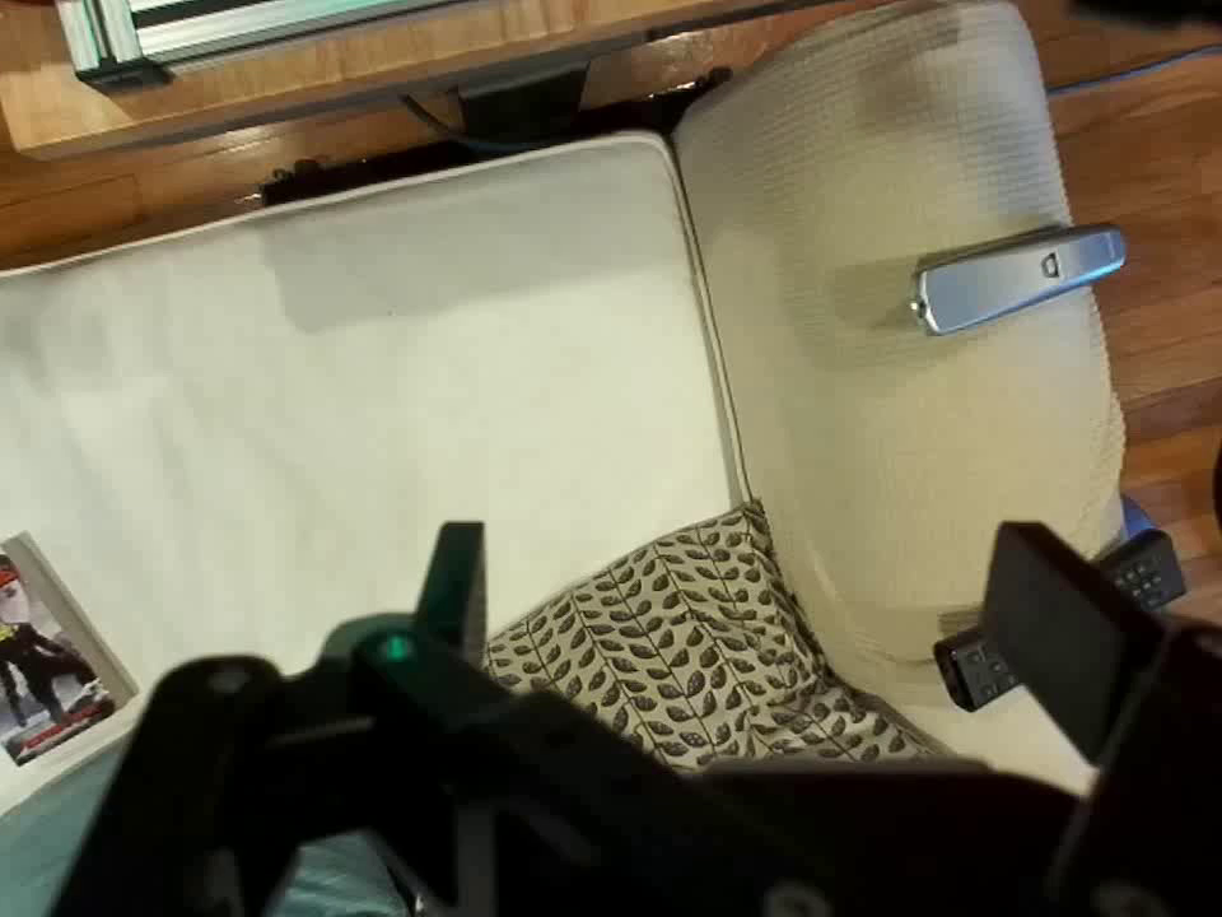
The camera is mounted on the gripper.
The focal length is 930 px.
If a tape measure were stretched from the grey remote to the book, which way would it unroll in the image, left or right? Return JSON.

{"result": "left"}

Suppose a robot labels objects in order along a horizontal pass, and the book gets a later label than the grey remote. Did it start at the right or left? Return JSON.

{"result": "right"}

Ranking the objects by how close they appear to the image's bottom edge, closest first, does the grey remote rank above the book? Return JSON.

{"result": "no"}

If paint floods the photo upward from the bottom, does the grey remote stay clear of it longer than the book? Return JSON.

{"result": "yes"}

